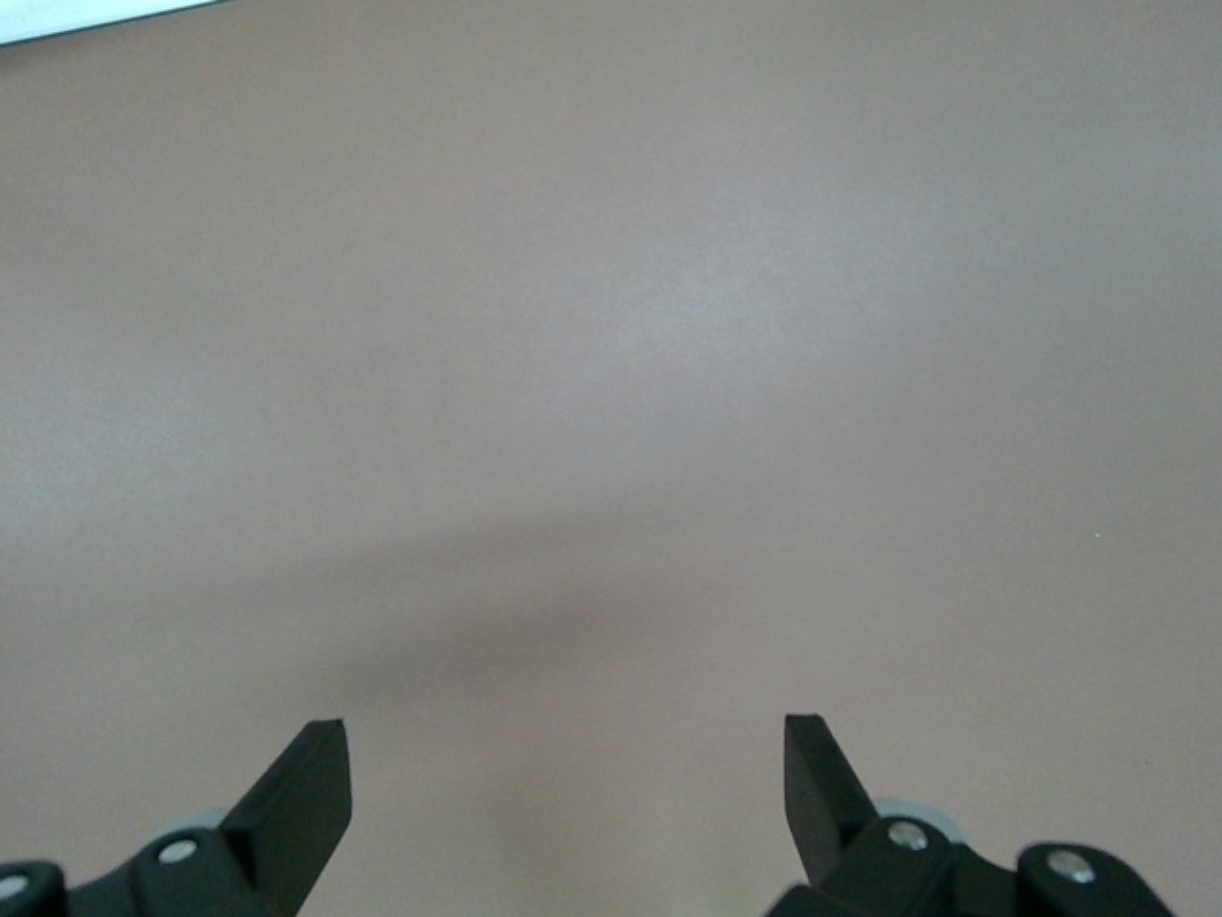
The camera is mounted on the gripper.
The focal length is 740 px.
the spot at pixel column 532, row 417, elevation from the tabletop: 0.00 meters
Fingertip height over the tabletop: 0.47 meters
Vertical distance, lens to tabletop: 0.63 meters
